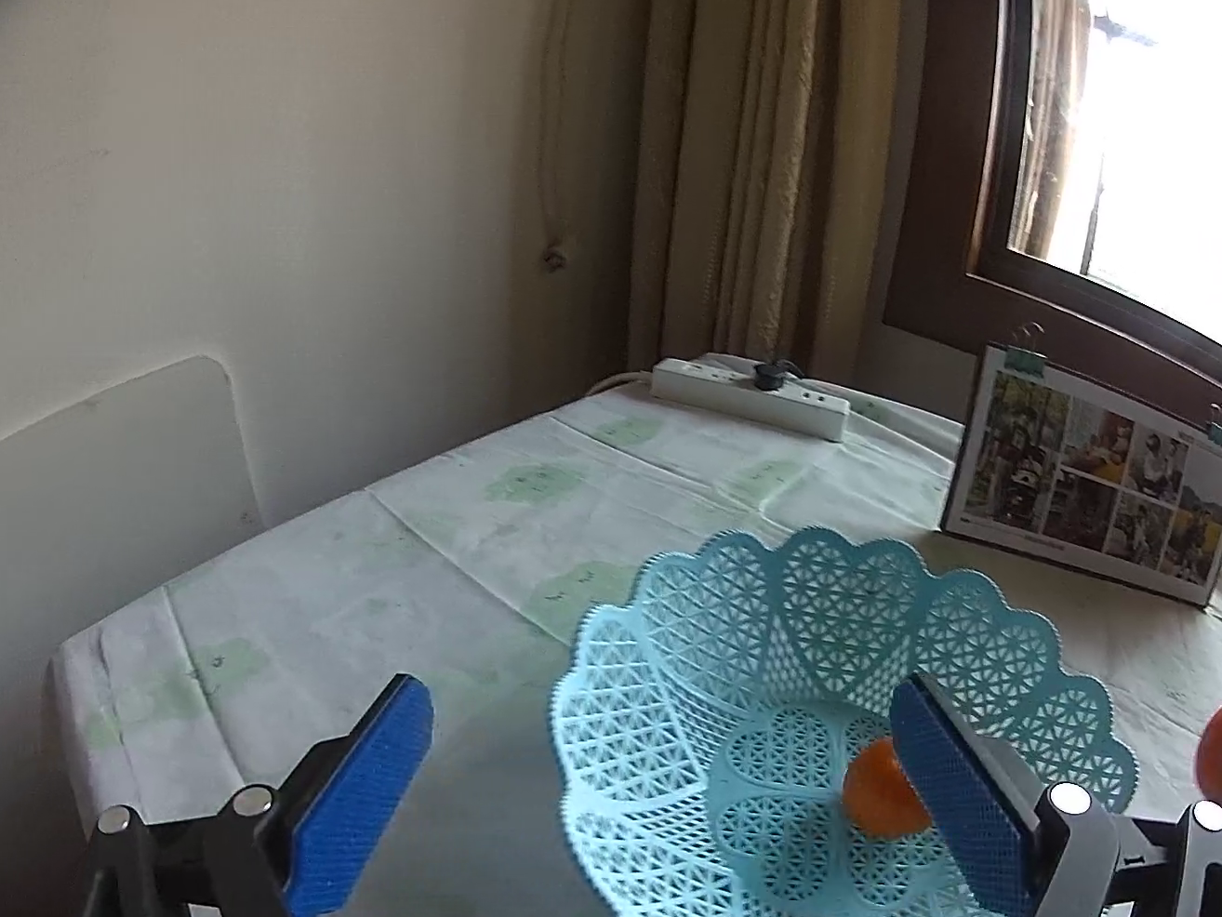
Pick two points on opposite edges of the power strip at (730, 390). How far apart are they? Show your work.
Actual size ≈ 18.8 cm
Opposite edges: (652, 372), (848, 419)
Apparent size = √((848 - 652)² + (419 - 372)²) = 202 px
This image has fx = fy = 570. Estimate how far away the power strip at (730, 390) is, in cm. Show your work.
Distance = focal length × actual size / apparent size = 570 × 18.8 / 202 = 53.0 cm
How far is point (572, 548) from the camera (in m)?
0.32
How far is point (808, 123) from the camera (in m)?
0.61
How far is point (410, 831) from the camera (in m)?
0.17
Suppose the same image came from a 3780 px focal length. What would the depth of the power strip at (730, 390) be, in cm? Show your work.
Distance = focal length × actual size / apparent size = 3780 × 18.8 / 202 = 351.8 cm
